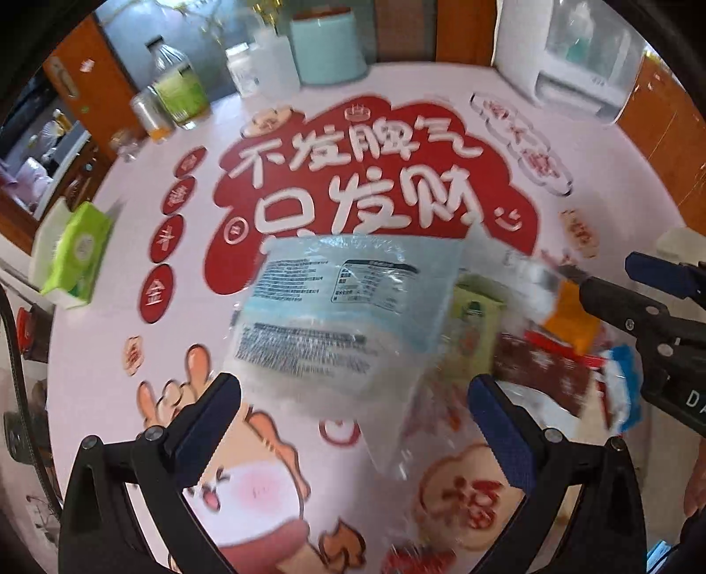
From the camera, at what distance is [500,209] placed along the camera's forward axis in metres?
0.21

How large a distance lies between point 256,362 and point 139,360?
0.503ft

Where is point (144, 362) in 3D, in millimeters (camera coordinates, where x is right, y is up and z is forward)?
(-193, -59, 195)

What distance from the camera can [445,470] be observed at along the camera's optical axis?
14.6cm

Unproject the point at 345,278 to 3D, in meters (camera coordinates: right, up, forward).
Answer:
(-0.003, 0.011, 0.144)

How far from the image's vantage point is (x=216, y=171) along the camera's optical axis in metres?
0.27

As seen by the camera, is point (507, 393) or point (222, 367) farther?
point (222, 367)

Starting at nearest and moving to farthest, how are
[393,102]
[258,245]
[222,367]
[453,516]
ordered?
1. [453,516]
2. [222,367]
3. [258,245]
4. [393,102]

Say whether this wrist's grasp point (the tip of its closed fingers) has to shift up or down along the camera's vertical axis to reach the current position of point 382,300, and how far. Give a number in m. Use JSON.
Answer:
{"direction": "up", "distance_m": 0.034}

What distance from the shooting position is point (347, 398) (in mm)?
113

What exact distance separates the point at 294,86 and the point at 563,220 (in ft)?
1.34

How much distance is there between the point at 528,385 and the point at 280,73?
47.3cm

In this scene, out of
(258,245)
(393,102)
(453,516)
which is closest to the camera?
(453,516)

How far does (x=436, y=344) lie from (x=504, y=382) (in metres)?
0.08

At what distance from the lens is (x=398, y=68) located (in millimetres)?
340

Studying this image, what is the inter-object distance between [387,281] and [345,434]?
104 mm

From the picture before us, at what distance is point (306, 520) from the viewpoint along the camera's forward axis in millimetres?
141

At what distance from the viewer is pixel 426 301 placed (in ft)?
0.43

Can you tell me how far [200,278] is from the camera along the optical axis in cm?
21.9

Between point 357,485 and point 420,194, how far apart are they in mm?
238

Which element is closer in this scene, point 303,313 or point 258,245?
point 303,313

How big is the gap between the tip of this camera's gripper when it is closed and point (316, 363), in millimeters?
17

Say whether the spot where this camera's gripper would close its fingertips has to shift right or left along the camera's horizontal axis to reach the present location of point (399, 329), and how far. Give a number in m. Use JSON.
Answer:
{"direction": "right", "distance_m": 0.023}

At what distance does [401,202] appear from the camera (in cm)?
22.3

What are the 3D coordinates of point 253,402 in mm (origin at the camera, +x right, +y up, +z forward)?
(-70, -74, 176)

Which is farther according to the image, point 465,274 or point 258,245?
point 258,245

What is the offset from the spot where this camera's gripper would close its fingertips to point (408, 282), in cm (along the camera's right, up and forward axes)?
(2.9, 4.3, 0.3)
